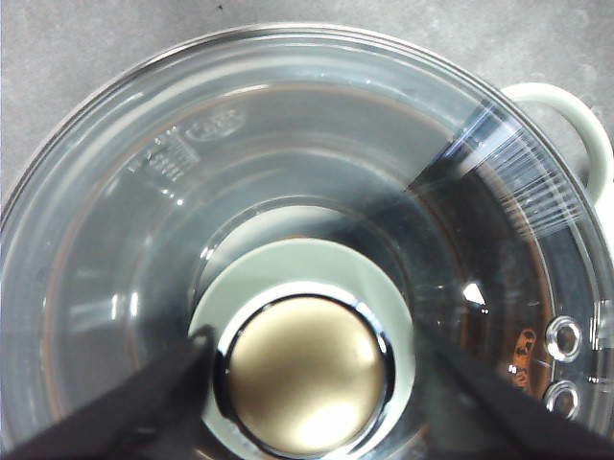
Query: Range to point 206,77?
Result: ~17.1 cm
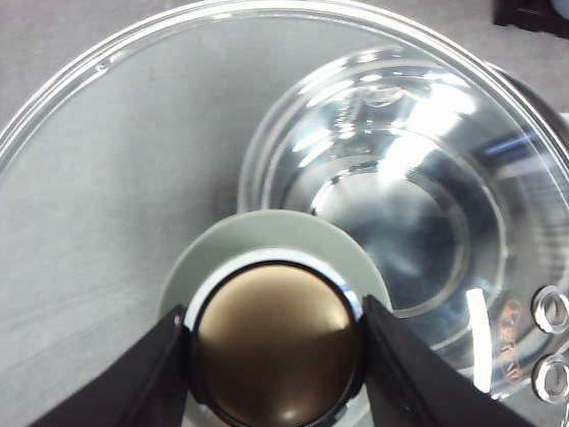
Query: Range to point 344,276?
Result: ~12.9 cm
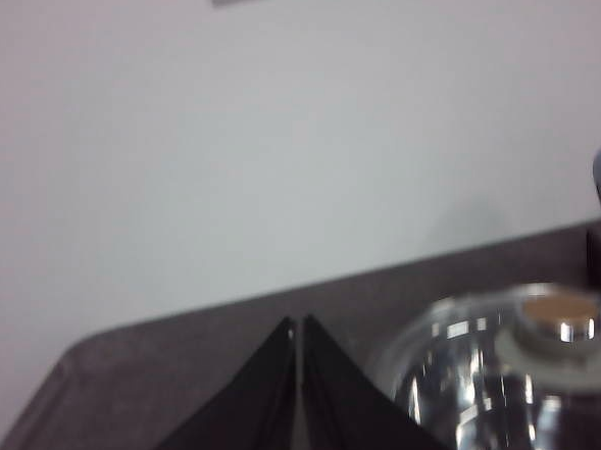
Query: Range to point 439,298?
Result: ~68.1 cm
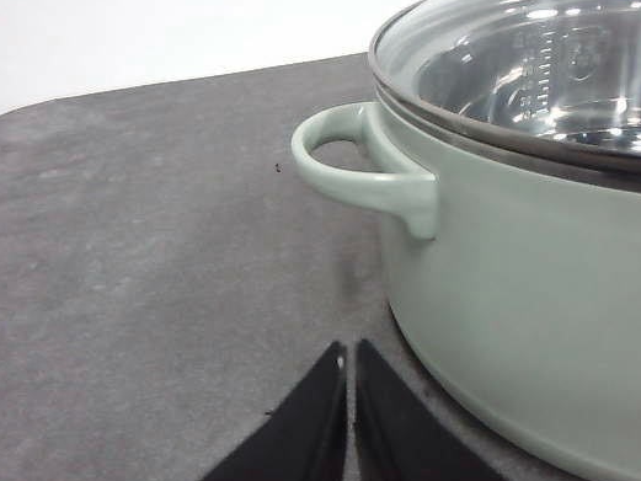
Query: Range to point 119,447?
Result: ~26.7 cm
